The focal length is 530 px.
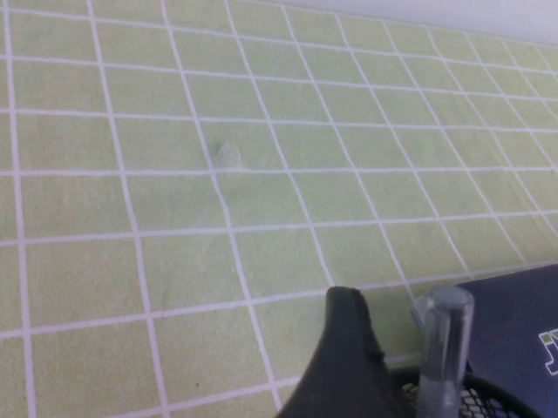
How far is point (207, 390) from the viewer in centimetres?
22.0

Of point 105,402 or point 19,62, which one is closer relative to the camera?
point 105,402

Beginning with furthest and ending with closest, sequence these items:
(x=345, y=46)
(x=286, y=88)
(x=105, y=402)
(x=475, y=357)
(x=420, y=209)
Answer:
(x=345, y=46) > (x=286, y=88) > (x=420, y=209) > (x=475, y=357) > (x=105, y=402)

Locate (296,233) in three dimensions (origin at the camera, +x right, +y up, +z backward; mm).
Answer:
(12, -10, -286)

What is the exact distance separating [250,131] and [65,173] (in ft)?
0.366

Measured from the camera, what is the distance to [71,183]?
25.7 cm

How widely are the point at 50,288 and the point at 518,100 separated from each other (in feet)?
1.324

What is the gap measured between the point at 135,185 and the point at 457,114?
26.3 cm

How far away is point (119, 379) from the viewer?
0.692 ft

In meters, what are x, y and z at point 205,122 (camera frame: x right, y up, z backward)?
(-0.040, 0.056, -0.313)

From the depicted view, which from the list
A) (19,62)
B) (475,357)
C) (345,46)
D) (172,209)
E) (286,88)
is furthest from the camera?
(345,46)

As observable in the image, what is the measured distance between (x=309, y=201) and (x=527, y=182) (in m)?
0.187

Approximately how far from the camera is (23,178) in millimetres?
249

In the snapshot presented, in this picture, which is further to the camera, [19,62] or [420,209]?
[420,209]

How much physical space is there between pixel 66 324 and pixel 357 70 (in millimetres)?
281

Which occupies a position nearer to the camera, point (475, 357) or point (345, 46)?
point (475, 357)

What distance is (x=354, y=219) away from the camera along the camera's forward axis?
30.7 cm

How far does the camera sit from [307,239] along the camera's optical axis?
287 millimetres

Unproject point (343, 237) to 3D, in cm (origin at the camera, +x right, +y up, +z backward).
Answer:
(3.9, -1.2, -29.6)

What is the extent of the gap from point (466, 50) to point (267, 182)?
0.281 meters

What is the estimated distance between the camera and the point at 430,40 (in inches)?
18.29

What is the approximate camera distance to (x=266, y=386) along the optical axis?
0.230 meters

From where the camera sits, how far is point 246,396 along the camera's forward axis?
224 millimetres
